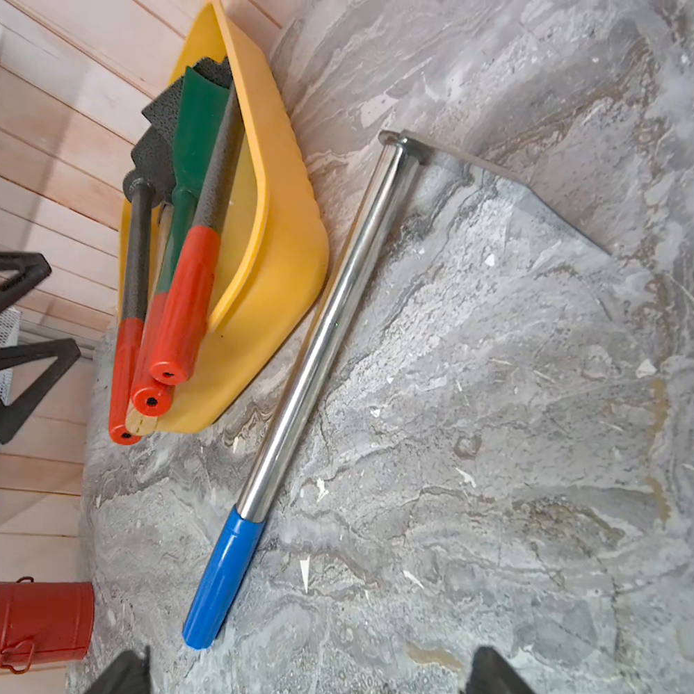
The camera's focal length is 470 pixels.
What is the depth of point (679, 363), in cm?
16.6
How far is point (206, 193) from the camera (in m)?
0.356
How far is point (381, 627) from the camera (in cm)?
24.8
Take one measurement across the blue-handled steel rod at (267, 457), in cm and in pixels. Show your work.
True size ~ 35.7 cm
Edge pixels: (186, 643), (409, 135)
Size in pixels = sqrt((409 - 186)**2 + (643 - 135)**2) = 555 px
